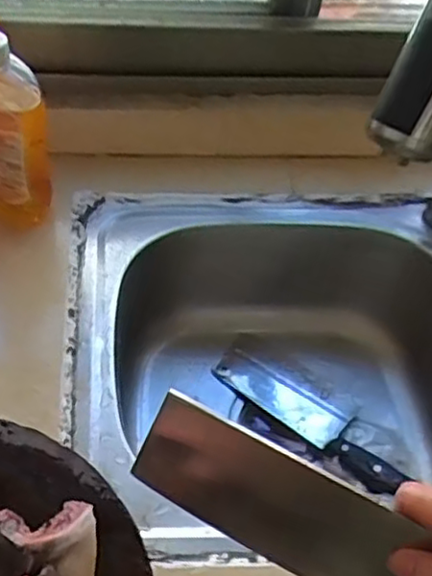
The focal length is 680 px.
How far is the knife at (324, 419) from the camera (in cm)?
75.8
